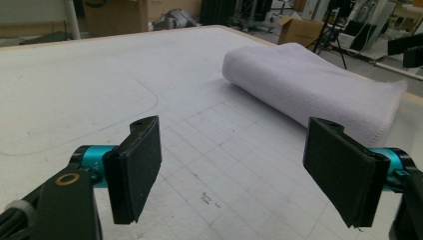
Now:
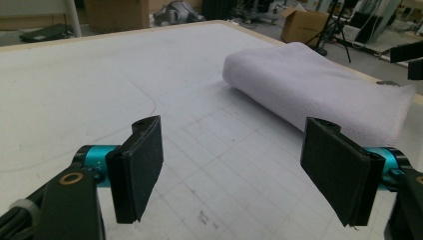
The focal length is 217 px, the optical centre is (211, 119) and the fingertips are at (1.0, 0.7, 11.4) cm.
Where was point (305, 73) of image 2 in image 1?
[302, 70]
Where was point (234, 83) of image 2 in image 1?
[234, 79]
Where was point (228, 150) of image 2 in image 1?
[229, 139]
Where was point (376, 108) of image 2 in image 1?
[369, 100]
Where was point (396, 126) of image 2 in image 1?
[388, 115]
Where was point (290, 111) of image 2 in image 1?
[287, 102]
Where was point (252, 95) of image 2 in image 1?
[251, 90]
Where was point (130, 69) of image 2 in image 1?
[132, 67]
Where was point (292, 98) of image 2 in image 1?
[289, 91]
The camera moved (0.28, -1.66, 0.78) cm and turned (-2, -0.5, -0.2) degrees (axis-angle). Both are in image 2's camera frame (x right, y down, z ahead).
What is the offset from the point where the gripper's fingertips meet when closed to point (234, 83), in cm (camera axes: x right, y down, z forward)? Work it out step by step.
Match in image 1: (234, 79)
Lens distortion: small
With the camera's turn undone = (234, 79) rotated by (2, 0.5, 0.2) degrees = (236, 71)
Parallax in y = 71 - 83 = -12 px
Pixels from centre = 71 - 119 = -48 px
Depth = (focal length × move down - pixels from centre × move ahead) / parallax = (217 × (-1.66) - (-48) × 0.78) / (-12) = (-360.22 - (-37.44)) / (-12) = -322.78 / (-12) = 26.9 cm
Right of the camera = (x - centre x) × depth / focal length = (234 - 211) × 26.9 / 217 = 2.9 cm
Down from the camera = (y - centre y) × depth / focal length = (83 - 119) × 26.9 / 217 = -4.5 cm
Offset = (right, down, depth) - fingertips = (2.9, -4.5, 26.9) - (1.0, 0.7, 11.4) = (1.9, -5.2, 15.5) cm
Would closing now pinch that exact spot? no
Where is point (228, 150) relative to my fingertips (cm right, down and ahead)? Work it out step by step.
Match in image 1: (229, 139)
Lens distortion: small
With the camera's turn undone = (229, 139) rotated by (2, 0.5, 0.2) degrees = (231, 131)
Parallax in y = 131 - 150 = -19 px
Pixels from centre = 131 - 119 = 12 px
Depth = (focal length × move down - pixels from centre × move ahead) / parallax = (217 × (-1.66) - 12 × 0.78) / (-19) = (-360.22 - 9.36) / (-19) = -369.58 / (-19) = 19.5 cm
Right of the camera = (x - centre x) × depth / focal length = (228 - 211) × 19.5 / 217 = 1.5 cm
Down from the camera = (y - centre y) × depth / focal length = (150 - 119) × 19.5 / 217 = 2.8 cm
Offset = (right, down, depth) - fingertips = (1.5, 2.8, 19.5) - (1.0, 0.7, 11.4) = (0.5, 2.1, 8.1) cm
Would closing now pinch that exact spot? no
